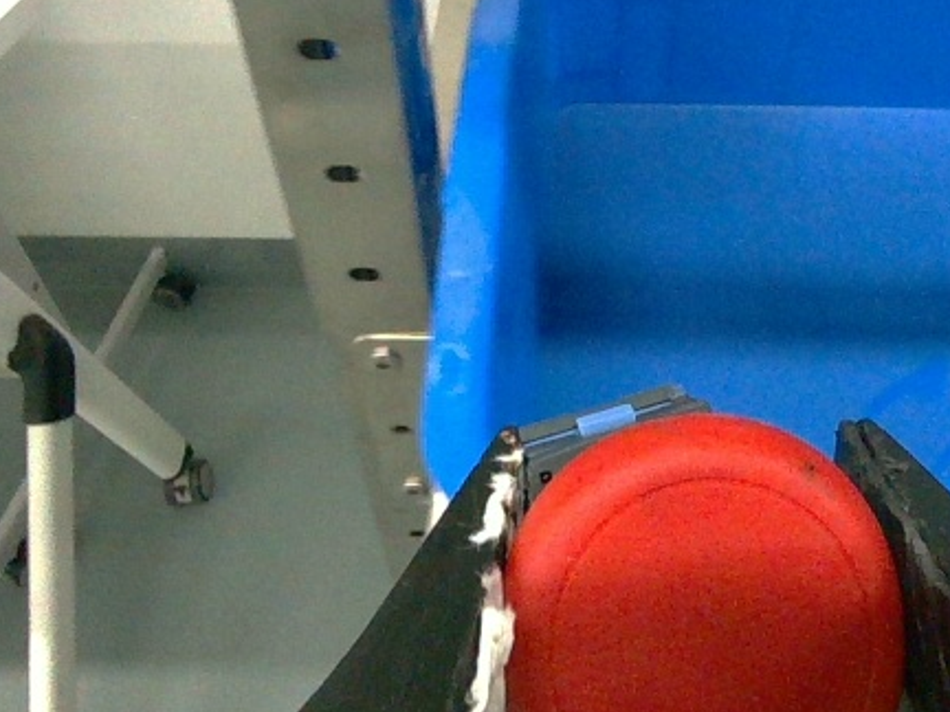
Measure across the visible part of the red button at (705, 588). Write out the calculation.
True size ~ 3.4 cm
Endpoints: (506, 588), (898, 588)
Apparent size = 898 - 506 = 392 px
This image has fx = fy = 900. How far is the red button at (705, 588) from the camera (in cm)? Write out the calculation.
Depth = focal length * true size / apparent size = 900 * 3.4 / 392 = 7.8 cm
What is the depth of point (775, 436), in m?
0.081
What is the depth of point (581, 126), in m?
0.491
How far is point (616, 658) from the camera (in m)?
0.074
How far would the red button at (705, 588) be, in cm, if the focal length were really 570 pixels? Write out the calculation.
Depth = focal length * true size / apparent size = 570 * 3.4 / 392 = 4.9 cm
